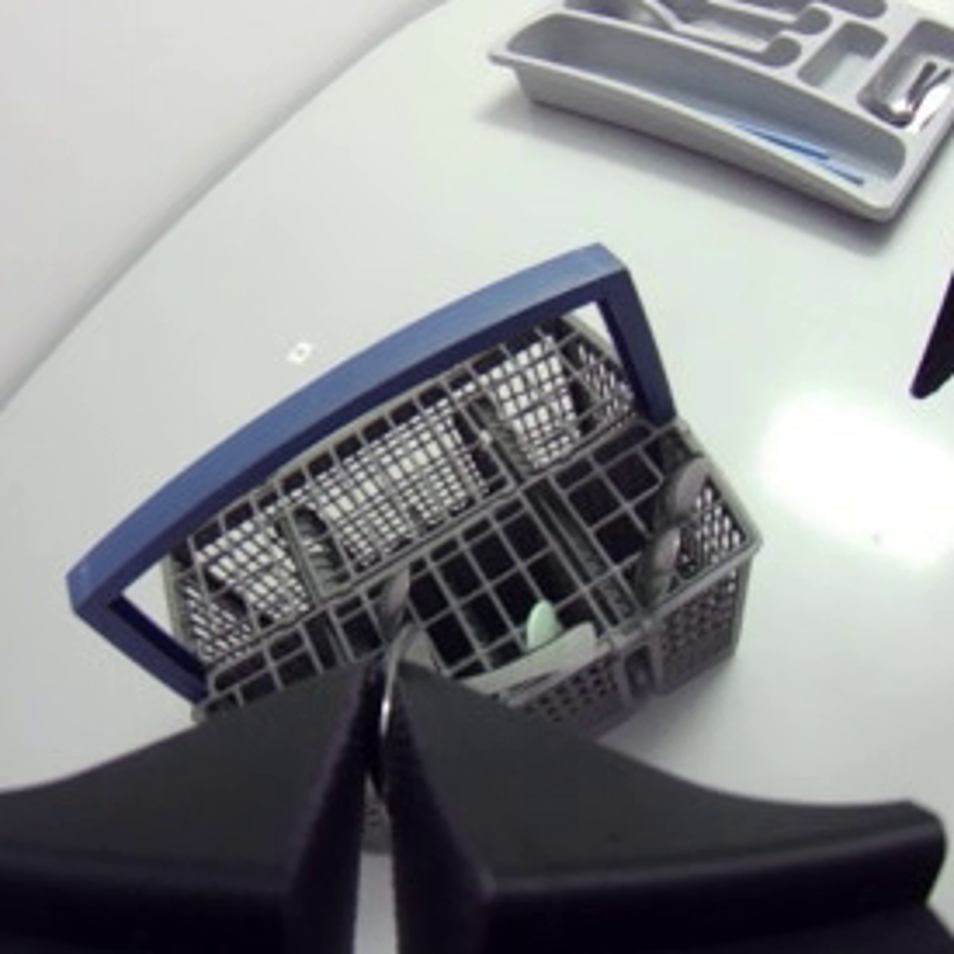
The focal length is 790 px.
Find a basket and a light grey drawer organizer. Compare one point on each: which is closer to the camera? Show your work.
Basket: pixel (463, 466), depth ≈ 32.6 cm
Light grey drawer organizer: pixel (709, 50), depth ≈ 50.8 cm
Compare the depths: 32.6 < 50.8
Closer to the camera: basket
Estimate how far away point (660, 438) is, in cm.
28.9
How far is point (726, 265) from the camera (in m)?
0.463
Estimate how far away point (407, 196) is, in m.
0.614
